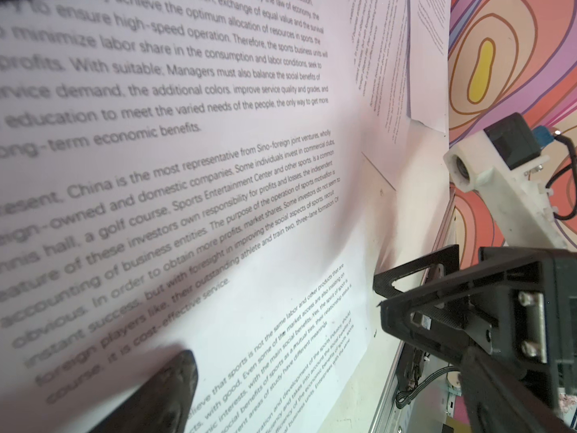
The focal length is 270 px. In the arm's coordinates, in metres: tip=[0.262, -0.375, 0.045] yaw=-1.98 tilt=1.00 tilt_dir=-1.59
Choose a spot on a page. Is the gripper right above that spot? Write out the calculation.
Page: at (153, 124)
Where the gripper would land: (241, 329)
Error right in the picture ≈ -0.029 m
Error up in the picture ≈ 0.078 m
Picture right, in the arm's axes = (cos(yaw), sin(yaw)) = (cos(-1.98), sin(-1.98)) = (-0.398, -0.917)
Picture up, in the arm's axes = (-sin(yaw), cos(yaw)) = (0.917, -0.398)
Move = error right · picture right + error up · picture up = -0.029 · (-0.398, -0.917) + 0.078 · (0.917, -0.398) = (0.083, -0.004) m
Goal = tip + move = (0.262, -0.375) + (0.083, -0.004) = (0.345, -0.379) m
Length of the move = √(0.083² + (-0.004)²) = 0.083 m
Lined up (within 0.02 m)? 0.083 ≥ 0.02, so no
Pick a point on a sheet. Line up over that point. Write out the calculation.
Sheet: at (377, 10)
Where the gripper would land: (241, 329)
Error right in the picture ≈ 0.134 m
Error up in the picture ≈ 0.178 m
Picture right, in the arm's axes = (cos(yaw), sin(yaw)) = (cos(-1.98), sin(-1.98)) = (-0.398, -0.917)
Picture up, in the arm's axes = (-sin(yaw), cos(yaw)) = (0.917, -0.398)
Move = error right · picture right + error up · picture up = 0.134 · (-0.398, -0.917) + 0.178 · (0.917, -0.398) = (0.110, -0.194) m
Goal = tip + move = (0.262, -0.375) + (0.110, -0.194) = (0.372, -0.569) m
Length of the move = √(0.110² + (-0.194)²) = 0.223 m
Lined up before moving (within 0.02 m)? 0.223 ≥ 0.02, so no
